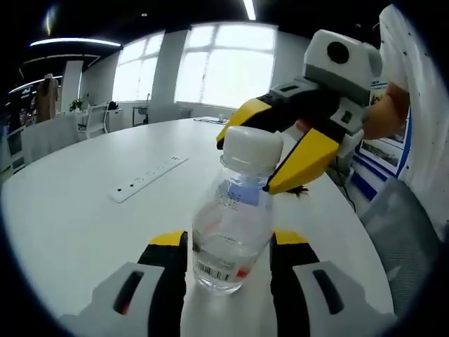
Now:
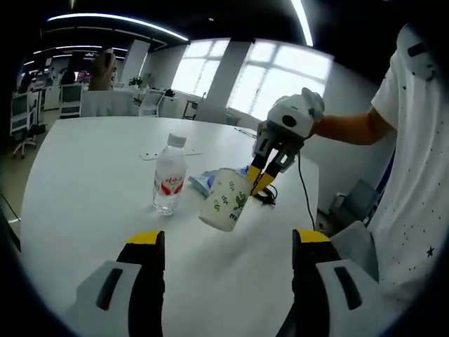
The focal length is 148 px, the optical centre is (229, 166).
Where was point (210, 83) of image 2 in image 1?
[152, 83]
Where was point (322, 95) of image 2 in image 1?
[272, 64]
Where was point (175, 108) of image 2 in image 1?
[122, 120]
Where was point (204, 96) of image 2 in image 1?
[148, 98]
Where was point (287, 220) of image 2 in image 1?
[325, 203]
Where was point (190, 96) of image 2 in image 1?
[134, 102]
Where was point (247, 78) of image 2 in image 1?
[190, 67]
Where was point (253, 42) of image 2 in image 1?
[190, 29]
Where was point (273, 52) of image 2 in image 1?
[212, 34]
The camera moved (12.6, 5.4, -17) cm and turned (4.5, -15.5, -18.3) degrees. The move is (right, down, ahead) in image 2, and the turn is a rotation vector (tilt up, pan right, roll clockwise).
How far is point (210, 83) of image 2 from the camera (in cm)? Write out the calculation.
In image 1: (152, 83)
Lens distortion: too large to triangulate
Depth by eye ≈ 311.7 cm
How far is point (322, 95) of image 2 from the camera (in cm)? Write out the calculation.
In image 1: (272, 64)
Lens distortion: too large to triangulate
Depth by eye ≈ 193.3 cm
